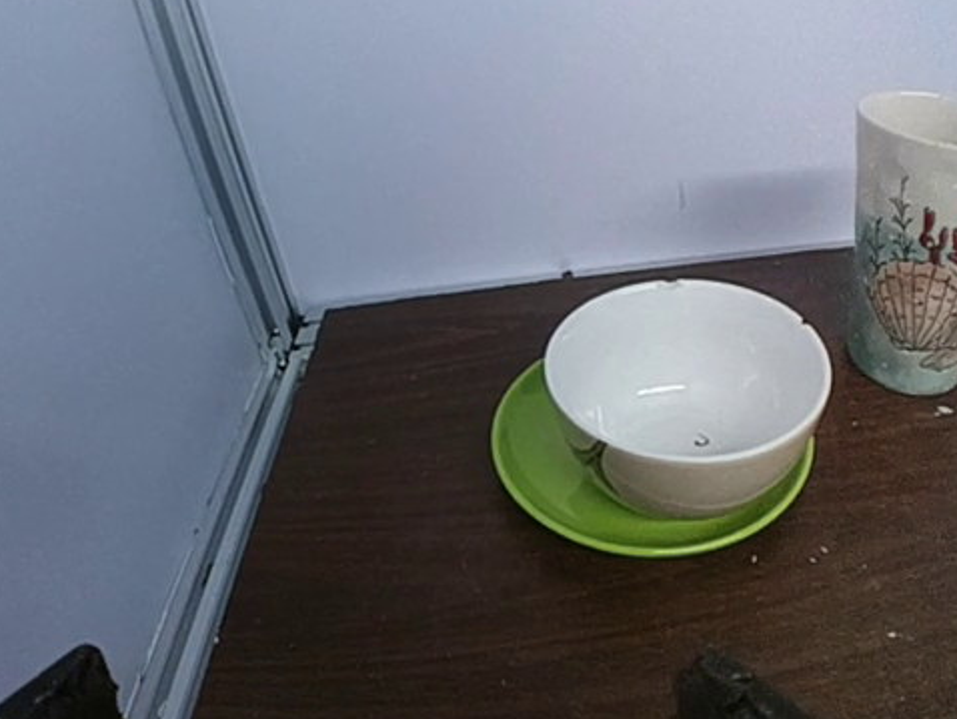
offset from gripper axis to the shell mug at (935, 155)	Right 225mm, up 73mm.
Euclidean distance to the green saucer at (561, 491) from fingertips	201mm.
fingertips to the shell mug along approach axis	163mm.
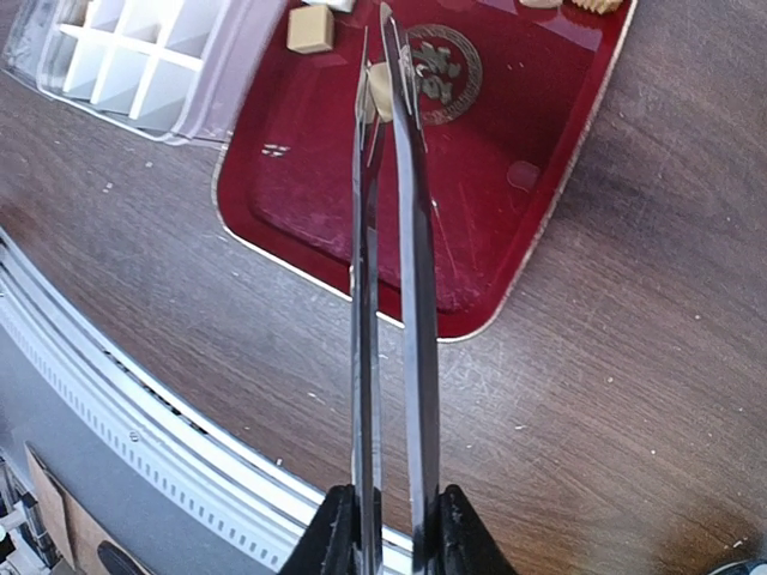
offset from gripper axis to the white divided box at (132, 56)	Left 159mm, up 139mm.
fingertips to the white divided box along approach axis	164mm.
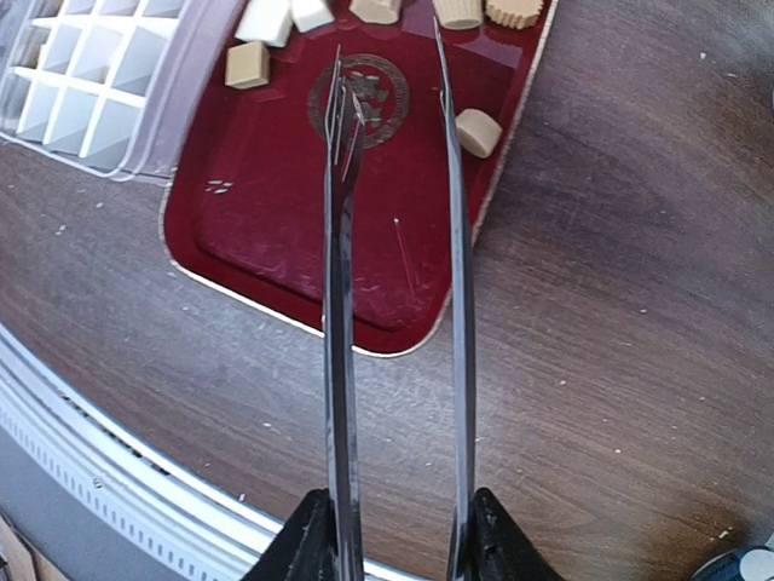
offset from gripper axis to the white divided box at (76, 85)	Left 194mm, up 128mm.
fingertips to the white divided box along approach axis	147mm.
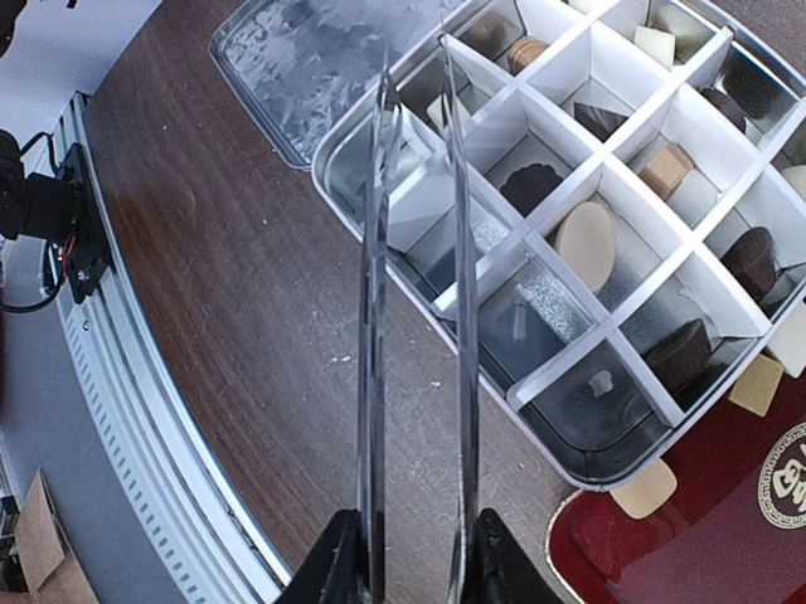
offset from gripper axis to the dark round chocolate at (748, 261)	Right 134mm, up 47mm.
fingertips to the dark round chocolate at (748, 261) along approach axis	66mm.
